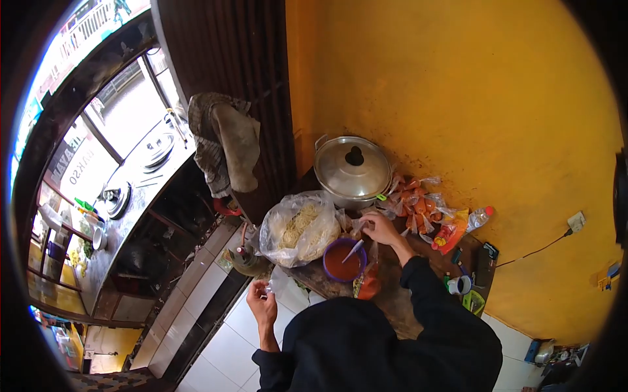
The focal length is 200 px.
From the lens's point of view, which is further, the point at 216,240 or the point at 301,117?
the point at 216,240

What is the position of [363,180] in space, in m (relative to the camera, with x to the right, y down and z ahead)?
(0.131, -0.056, 0.618)

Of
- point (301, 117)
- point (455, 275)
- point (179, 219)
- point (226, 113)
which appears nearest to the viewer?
point (226, 113)

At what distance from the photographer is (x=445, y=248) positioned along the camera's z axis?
624mm

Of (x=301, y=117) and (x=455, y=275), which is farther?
(x=301, y=117)

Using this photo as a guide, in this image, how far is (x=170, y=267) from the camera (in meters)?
1.40

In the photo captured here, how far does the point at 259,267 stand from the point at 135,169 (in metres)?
1.13

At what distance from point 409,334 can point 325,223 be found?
48.4cm

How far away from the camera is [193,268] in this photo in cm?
142.6

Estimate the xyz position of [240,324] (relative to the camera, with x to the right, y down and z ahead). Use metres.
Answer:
(-0.559, 0.870, 1.112)

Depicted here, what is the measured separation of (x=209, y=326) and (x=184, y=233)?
820 mm

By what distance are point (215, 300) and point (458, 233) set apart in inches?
59.56

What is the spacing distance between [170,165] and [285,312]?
122.0 cm

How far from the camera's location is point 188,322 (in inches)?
43.25

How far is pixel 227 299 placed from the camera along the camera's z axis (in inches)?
46.35

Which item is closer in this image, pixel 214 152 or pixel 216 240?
pixel 214 152

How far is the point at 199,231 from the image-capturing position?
150.1cm

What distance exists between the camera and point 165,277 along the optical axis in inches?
54.80

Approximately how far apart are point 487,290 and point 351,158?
0.78 metres

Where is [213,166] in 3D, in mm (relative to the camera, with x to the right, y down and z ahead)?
(-255, -75, 428)

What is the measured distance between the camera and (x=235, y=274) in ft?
4.24

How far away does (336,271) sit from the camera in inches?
23.41

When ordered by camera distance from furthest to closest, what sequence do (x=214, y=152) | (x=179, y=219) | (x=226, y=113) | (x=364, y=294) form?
1. (x=179, y=219)
2. (x=364, y=294)
3. (x=214, y=152)
4. (x=226, y=113)
